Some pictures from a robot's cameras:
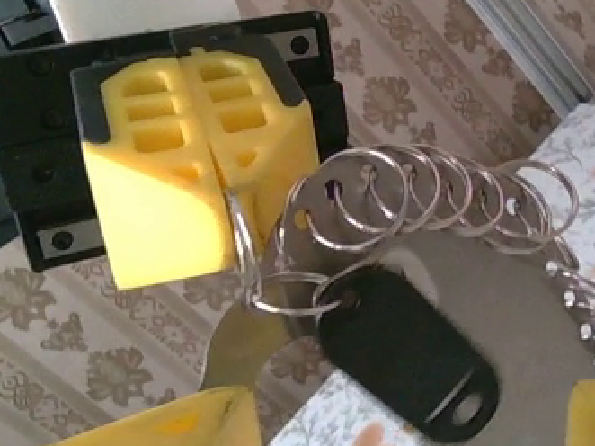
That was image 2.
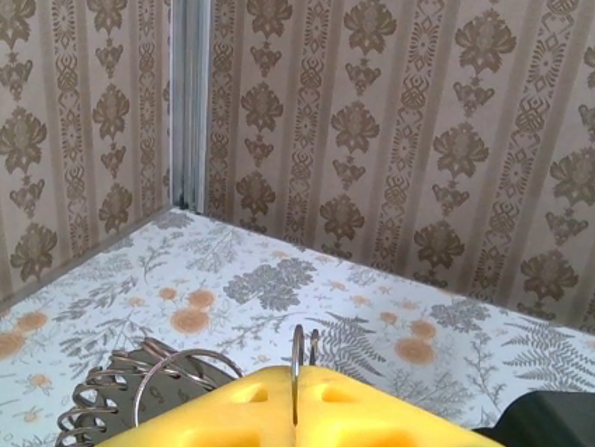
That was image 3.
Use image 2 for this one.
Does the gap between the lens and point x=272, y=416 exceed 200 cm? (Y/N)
N
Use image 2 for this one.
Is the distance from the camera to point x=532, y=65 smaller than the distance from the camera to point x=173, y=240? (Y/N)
N
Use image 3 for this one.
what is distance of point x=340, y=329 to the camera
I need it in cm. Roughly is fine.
60 cm from the camera.
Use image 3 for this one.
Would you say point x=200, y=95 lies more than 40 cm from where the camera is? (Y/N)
Y
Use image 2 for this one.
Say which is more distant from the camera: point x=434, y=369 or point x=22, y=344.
The more distant is point x=22, y=344.
